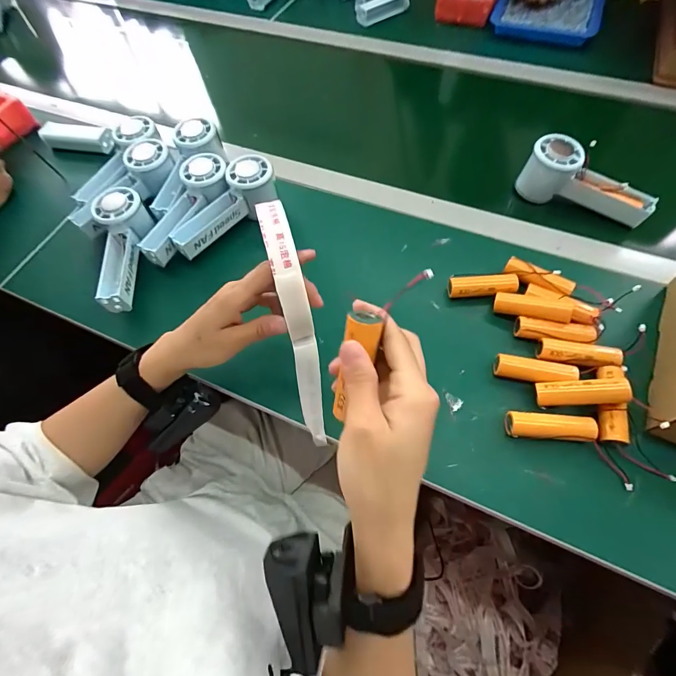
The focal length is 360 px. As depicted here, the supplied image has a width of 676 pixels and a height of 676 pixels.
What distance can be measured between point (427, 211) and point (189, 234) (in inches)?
12.03

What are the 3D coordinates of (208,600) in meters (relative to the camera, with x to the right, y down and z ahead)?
(-0.084, 0.170, 0.235)

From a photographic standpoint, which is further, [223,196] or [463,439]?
[223,196]

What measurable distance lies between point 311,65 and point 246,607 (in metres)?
0.91

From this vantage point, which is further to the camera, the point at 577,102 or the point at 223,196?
the point at 577,102

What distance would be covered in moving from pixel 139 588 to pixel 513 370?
0.34 metres

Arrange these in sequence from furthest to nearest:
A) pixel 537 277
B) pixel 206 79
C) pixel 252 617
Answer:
pixel 206 79 → pixel 537 277 → pixel 252 617

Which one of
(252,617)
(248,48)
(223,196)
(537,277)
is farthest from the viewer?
(248,48)

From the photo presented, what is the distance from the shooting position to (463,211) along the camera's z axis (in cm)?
47.5

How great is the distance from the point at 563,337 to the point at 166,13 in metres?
0.97

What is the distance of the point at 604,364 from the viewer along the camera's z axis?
0.35 metres

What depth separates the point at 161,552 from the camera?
0.25 m

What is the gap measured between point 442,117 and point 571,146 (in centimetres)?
58.0

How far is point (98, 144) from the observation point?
1.785 feet

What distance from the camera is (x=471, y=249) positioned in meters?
0.43

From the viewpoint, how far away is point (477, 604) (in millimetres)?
710

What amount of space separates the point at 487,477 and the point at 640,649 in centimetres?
54.0

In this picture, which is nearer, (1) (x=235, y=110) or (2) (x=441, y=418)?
(2) (x=441, y=418)

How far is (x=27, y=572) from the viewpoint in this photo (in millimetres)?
196

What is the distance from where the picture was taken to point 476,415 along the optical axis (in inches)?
13.75

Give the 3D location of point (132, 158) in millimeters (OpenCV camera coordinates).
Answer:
(-262, -228, 460)

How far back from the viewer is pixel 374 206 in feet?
1.55

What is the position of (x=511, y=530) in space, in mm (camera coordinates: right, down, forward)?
(352, 391, 735)
